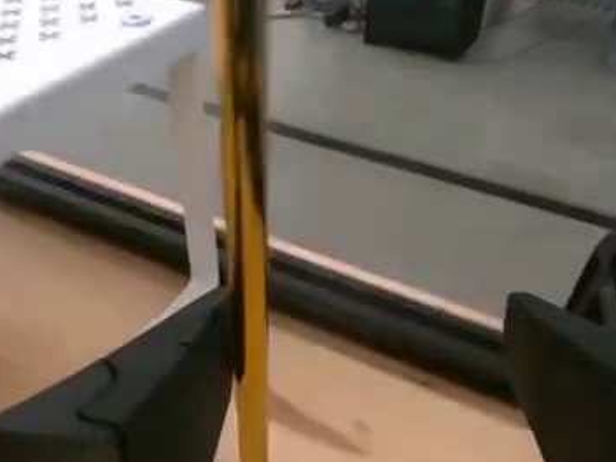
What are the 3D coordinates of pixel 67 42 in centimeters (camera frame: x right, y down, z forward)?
(-6.8, -5.3, 16.1)

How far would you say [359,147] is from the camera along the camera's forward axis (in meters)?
1.902

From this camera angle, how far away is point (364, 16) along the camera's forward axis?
99.67 inches

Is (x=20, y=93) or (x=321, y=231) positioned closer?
(x=20, y=93)

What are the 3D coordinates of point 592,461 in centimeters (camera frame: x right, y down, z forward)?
(3.8, 3.1, 7.7)

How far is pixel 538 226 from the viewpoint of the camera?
1613 mm

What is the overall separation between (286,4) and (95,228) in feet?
9.424

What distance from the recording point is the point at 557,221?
163.7cm

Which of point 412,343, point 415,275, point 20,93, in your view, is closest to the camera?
point 20,93

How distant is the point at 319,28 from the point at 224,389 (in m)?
2.769

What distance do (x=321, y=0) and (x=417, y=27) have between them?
689 millimetres

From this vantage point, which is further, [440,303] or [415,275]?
[415,275]

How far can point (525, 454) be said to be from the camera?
0.704ft

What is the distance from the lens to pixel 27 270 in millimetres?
284

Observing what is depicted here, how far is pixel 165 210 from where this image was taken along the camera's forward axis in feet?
0.954

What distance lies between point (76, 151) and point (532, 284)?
144.0cm

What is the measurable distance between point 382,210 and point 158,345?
1.589 metres

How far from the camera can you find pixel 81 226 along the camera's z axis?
30.4 centimetres

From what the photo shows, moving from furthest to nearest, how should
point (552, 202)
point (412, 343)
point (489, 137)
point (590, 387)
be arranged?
point (489, 137), point (552, 202), point (412, 343), point (590, 387)

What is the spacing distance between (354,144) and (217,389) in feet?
6.113

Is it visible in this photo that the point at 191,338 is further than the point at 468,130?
No

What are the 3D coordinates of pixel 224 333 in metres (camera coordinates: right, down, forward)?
(-0.014, 0.017, 0.095)

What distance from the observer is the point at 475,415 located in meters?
0.227
